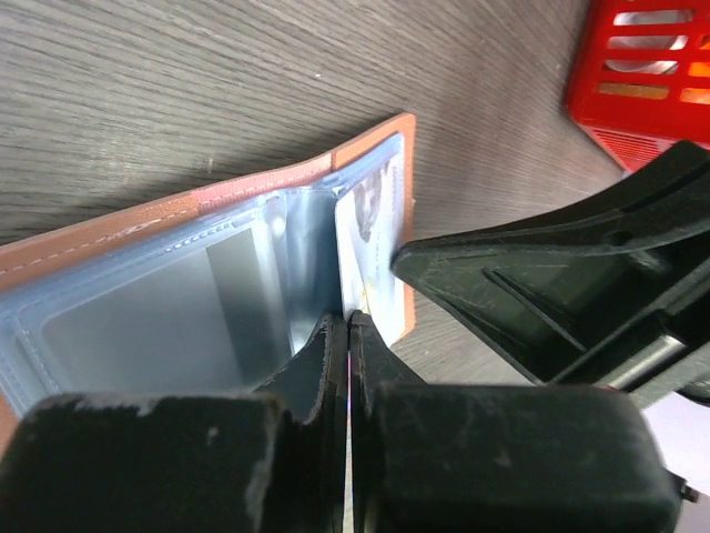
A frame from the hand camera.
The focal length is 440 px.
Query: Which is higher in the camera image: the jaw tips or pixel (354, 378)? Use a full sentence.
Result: In the camera image, the jaw tips appear higher than pixel (354, 378).
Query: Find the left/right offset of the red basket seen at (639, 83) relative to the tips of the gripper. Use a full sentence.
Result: Lining my fingers up with the red basket seen at (639, 83) takes a sideways move of 18.3 cm right.
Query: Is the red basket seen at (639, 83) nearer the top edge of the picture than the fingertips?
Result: Yes.
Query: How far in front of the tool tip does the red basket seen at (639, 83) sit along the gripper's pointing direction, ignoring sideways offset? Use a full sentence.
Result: The forward offset of the red basket seen at (639, 83) from the gripper's fingertips along the approach axis is 17.9 cm.
